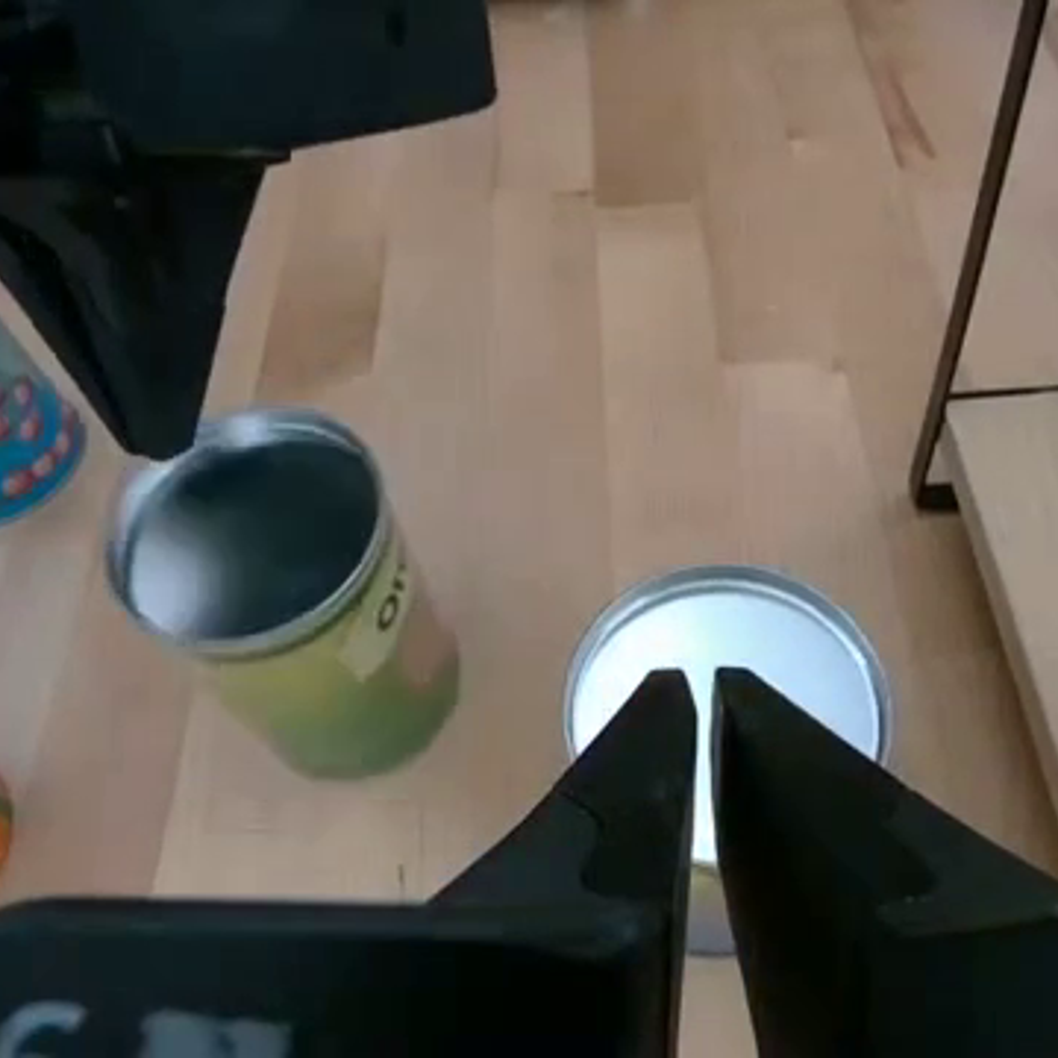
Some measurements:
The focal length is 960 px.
Should a centred tool travel away from or towards the right side of the frame to grab the silver-topped can at (260, 562)? Answer: away from
Suppose you stand behind the camera facing the same way. Which shoulder, left or right, is the silver-topped can at (260, 562) farther from? Answer: right
